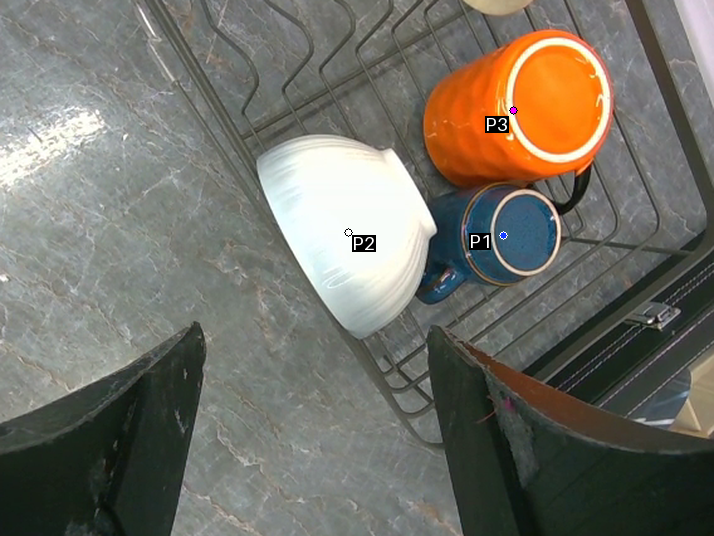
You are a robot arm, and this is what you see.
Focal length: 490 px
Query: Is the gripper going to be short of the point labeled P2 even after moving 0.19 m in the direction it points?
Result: No
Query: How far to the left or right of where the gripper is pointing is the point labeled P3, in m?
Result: right: 0.109
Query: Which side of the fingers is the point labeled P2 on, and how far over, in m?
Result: right: 0.015
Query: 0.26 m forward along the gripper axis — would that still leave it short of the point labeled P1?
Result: No
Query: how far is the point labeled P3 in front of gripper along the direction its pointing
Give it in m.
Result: 0.162
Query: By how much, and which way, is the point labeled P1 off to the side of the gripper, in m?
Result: right: 0.107
